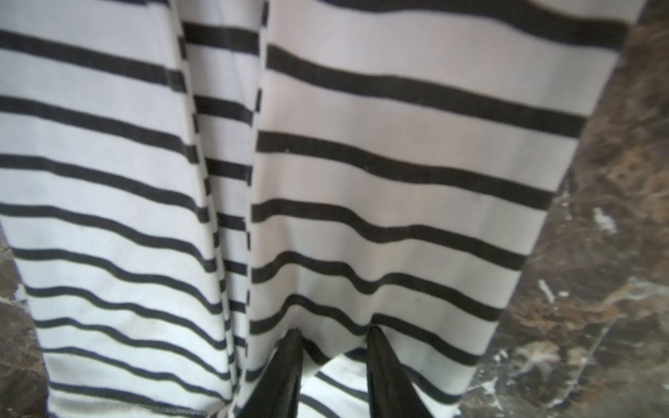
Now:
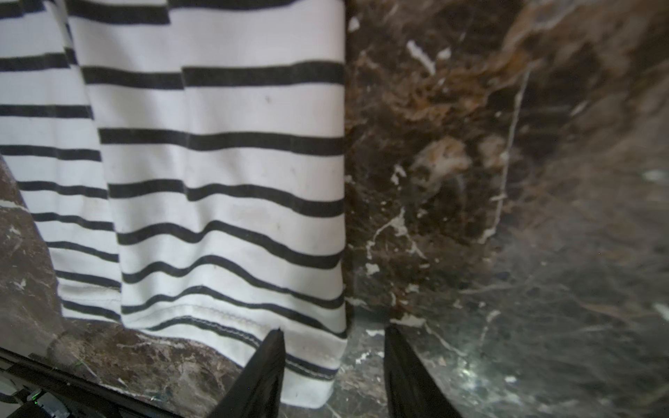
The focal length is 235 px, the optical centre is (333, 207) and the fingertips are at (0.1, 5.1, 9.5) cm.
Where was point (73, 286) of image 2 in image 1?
[77, 401]
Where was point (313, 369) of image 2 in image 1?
out of view
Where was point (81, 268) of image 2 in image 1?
[94, 380]
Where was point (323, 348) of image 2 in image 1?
out of view
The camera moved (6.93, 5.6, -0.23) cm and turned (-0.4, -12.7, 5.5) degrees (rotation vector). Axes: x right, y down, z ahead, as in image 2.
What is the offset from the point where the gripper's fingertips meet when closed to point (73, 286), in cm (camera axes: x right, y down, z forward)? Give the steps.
In image 1: (77, 401)
Lens distortion: small
Without the rotation = (77, 401) rotated by (0.4, 12.7, -5.5) degrees = (186, 383)
Parallax in x = 186 - 73 = 113 px
Pixels from centre = 186 - 333 = -147 px
Depth = (focal length · move right - pixels from centre · move ahead) / parallax = (235 · 6.93 - (-147) · (-0.23)) / 113 = (1628.55 - 33.81) / 113 = 1594.74 / 113 = 14.1 cm
Right of the camera ≈ -15.7 cm
Down from the camera ≈ 4.5 cm
Offset = (right, down, depth) - fingertips = (-15.7, 4.5, 14.1) - (0.1, 5.1, 9.5) = (-15.8, -0.6, 4.6) cm
Between the fingers? no
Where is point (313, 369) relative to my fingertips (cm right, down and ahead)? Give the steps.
In image 1: out of view, so can't triangulate
Depth ≈ 10.7 cm
Right of the camera ≈ -0.9 cm
Down from the camera ≈ 6.9 cm
Offset = (right, down, depth) - fingertips = (-0.9, 6.9, 10.7) - (0.1, 5.1, 9.5) = (-1.0, 1.8, 1.2) cm
Between the fingers? no
